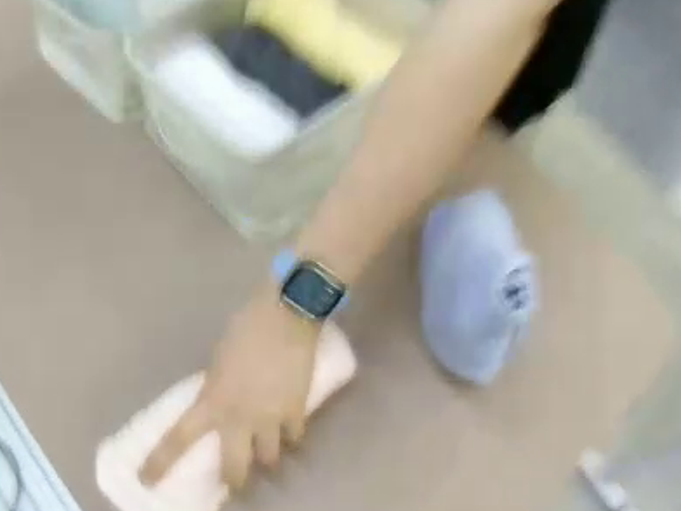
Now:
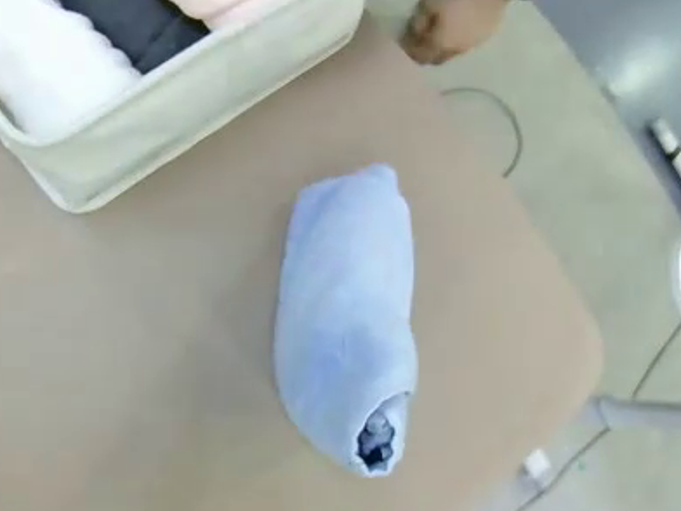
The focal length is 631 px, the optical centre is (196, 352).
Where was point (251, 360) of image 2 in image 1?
[403, 334]
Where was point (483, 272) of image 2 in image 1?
[569, 263]
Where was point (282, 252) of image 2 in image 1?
[418, 255]
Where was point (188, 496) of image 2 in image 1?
[363, 442]
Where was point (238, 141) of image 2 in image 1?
hidden
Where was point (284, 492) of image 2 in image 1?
[439, 437]
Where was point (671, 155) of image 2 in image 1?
out of view
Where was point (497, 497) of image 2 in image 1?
out of view
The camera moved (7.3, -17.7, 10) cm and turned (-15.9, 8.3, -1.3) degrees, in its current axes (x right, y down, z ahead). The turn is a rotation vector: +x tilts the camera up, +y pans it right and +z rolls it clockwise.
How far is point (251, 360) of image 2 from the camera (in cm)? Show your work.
Match in image 1: (403, 334)
Lens distortion: too large to triangulate
Depth by eye ~ 45.8 cm
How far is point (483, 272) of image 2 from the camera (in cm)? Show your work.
Match in image 1: (569, 263)
Lens distortion: too large to triangulate
Depth by eye ~ 46.5 cm
